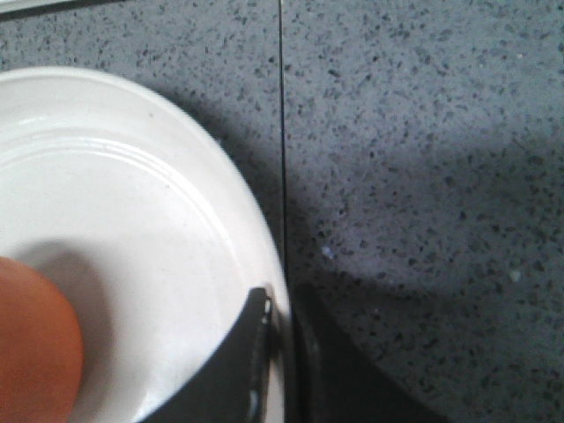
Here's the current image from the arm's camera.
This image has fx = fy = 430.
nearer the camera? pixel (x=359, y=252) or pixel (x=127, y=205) pixel (x=359, y=252)
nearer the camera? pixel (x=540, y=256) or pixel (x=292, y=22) pixel (x=540, y=256)
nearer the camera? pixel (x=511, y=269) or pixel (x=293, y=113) pixel (x=511, y=269)
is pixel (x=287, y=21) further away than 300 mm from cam no
